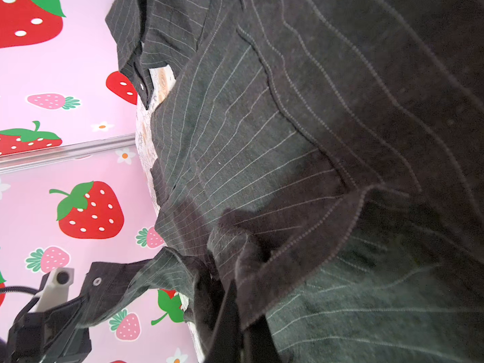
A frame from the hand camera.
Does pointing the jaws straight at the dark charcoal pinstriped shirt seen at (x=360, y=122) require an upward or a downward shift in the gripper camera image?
To point right at the dark charcoal pinstriped shirt seen at (x=360, y=122), the image-frame shift for the gripper is up.
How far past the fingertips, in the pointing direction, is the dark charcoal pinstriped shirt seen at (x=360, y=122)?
The remaining forward travel before the fingers are even with the dark charcoal pinstriped shirt seen at (x=360, y=122) is 0.4in.
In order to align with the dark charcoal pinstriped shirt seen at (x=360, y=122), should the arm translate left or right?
Relative to the gripper, the dark charcoal pinstriped shirt seen at (x=360, y=122) is on the right.
